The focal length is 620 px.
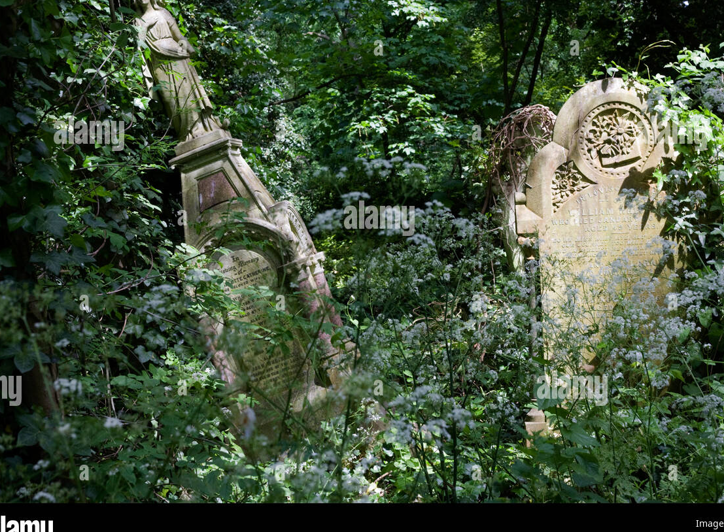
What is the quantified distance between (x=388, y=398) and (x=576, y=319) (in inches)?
59.0

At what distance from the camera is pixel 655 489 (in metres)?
2.70

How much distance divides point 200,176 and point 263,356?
6.33 feet

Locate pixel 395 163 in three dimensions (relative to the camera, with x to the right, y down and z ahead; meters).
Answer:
(0.14, -0.43, 2.55)

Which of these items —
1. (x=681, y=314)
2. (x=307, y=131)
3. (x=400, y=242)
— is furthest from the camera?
(x=307, y=131)

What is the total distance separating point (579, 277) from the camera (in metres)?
3.61

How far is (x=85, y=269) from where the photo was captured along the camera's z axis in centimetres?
363

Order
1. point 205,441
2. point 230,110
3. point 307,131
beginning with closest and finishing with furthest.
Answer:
point 205,441 < point 230,110 < point 307,131

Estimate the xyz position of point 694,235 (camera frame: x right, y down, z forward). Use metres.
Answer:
(2.81, -0.26, 5.14)

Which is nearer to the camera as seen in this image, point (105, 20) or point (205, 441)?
point (205, 441)

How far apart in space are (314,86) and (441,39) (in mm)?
2649

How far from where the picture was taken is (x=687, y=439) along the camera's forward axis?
234cm

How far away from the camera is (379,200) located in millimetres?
9386

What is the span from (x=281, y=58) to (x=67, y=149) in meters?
6.04

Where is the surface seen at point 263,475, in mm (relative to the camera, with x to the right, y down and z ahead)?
(-378, 809, 2424)

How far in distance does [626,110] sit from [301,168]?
12.3m

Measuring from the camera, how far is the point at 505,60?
8.20m

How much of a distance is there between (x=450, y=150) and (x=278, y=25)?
6480 mm

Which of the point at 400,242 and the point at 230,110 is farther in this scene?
the point at 230,110

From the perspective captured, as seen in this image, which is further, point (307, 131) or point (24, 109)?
point (307, 131)

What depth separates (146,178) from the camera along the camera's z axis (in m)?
7.47

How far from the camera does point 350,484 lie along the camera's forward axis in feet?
6.20

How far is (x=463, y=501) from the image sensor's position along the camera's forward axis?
2456mm
